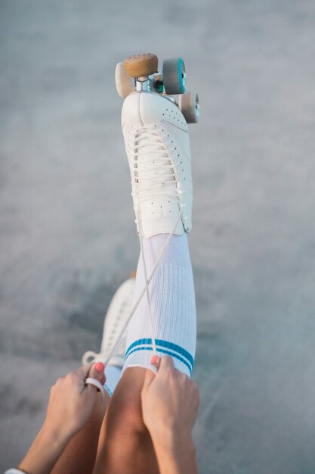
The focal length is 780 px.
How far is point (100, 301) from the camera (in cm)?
149.6
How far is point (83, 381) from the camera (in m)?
0.92
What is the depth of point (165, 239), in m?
1.17
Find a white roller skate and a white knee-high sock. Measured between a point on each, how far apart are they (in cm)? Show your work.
White roller skate: at (158, 141), depth ≈ 120.7 cm
White knee-high sock: at (164, 307), depth ≈ 105.9 cm
Difference in the image plane ≈ 24.0 cm
Depth difference = 120.7 − 105.9 = 14.8 cm
Total distance = √(difference in the image plane² + depth difference²) = √(24.0² + 14.8²) = 28.2 cm
